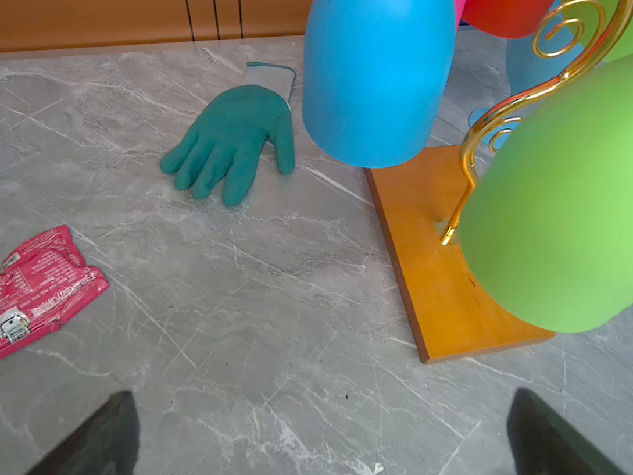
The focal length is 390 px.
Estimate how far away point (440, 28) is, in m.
0.17
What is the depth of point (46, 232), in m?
0.36
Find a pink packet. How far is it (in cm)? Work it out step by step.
Pixel: (46, 284)
Edge pixels: (6, 258), (59, 328)
Apparent size = √((59 - 6)² + (328 - 258)²) = 88 px
Actual size ≈ 7.8 cm
Depth = focal length × actual size / apparent size = 390 × 7.8 / 88 = 34.6 cm
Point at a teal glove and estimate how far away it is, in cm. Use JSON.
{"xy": [247, 114], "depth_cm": 45.6}
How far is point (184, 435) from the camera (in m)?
0.29
